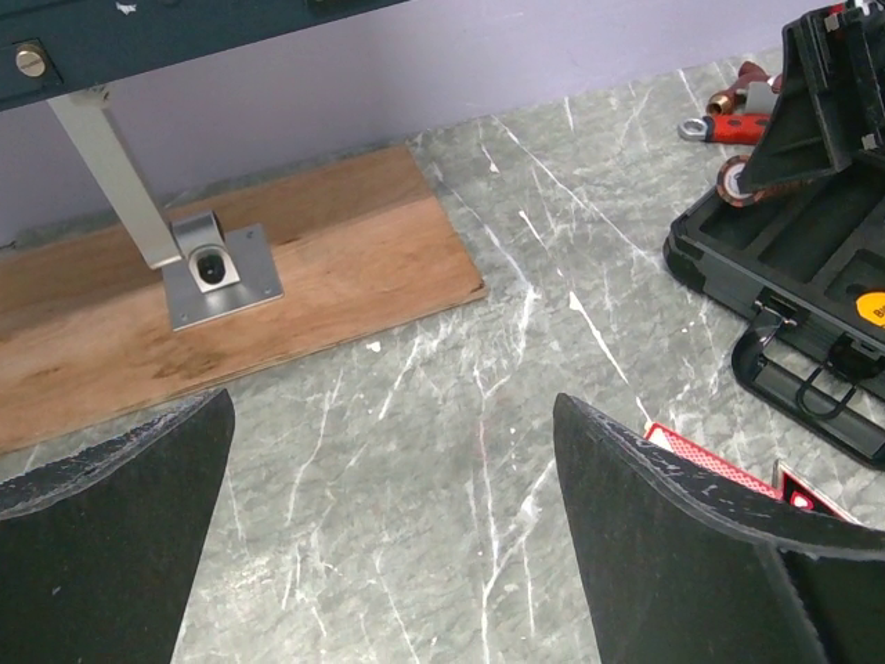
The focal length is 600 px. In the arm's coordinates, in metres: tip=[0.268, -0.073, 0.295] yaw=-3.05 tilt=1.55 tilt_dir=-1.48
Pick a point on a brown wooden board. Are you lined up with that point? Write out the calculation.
Brown wooden board: pixel (85, 358)
Spot straight below the gripper: (433, 643)
Gap right in the image ≈ -0.294 m
Gap up in the image ≈ 0.215 m
Image right, in the arm's axes = (cos(yaw), sin(yaw)) = (cos(-3.05), sin(-3.05)) = (-0.996, -0.091)
Image up, in the arm's axes = (-sin(yaw), cos(yaw)) = (0.091, -0.996)
Move = gap right * image right + gap up * image up = -0.294 * (-0.996, -0.091) + 0.215 * (0.091, -0.996) = (0.312, -0.187) m
Goal = tip + move = (0.268, -0.073) + (0.312, -0.187) = (0.580, -0.260) m
Length of the move = sqrt(0.312^2 + (-0.187)^2) = 0.364 m
Lined up (within 0.02 m)? 0.364 >= 0.02, so no
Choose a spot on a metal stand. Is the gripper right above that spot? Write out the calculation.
Metal stand: pixel (219, 270)
Spot straight below the gripper: (433, 643)
Gap right in the image ≈ -0.177 m
Gap up in the image ≈ 0.276 m
Image right, in the arm's axes = (cos(yaw), sin(yaw)) = (cos(-3.05), sin(-3.05)) = (-0.996, -0.091)
Image up, in the arm's axes = (-sin(yaw), cos(yaw)) = (0.091, -0.996)
Move = gap right * image right + gap up * image up = -0.177 * (-0.996, -0.091) + 0.276 * (0.091, -0.996) = (0.201, -0.259) m
Goal = tip + move = (0.268, -0.073) + (0.201, -0.259) = (0.469, -0.332) m
Length of the move = sqrt(0.201^2 + (-0.259)^2) = 0.328 m
Lined up (within 0.02 m)? 0.328 >= 0.02, so no
